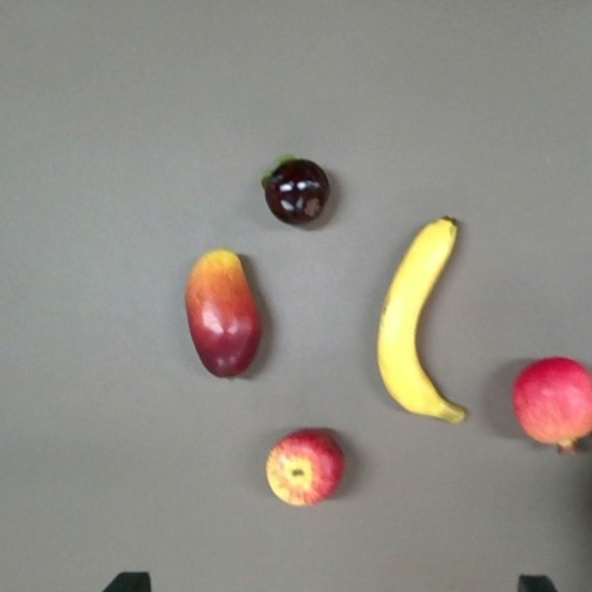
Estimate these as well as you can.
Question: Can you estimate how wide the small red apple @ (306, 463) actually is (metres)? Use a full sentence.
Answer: For the small red apple @ (306, 463), the width is 0.072 metres.

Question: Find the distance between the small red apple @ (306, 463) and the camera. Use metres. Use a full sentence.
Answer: The distance from the camera to the small red apple @ (306, 463) is 0.564 metres.

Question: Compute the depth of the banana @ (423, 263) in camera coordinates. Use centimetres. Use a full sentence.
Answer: The banana @ (423, 263) has a depth from the camera of 56.6 centimetres.

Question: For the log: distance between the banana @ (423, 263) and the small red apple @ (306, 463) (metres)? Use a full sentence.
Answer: A string stretched from the banana @ (423, 263) to the small red apple @ (306, 463) would measure 0.211 metres.

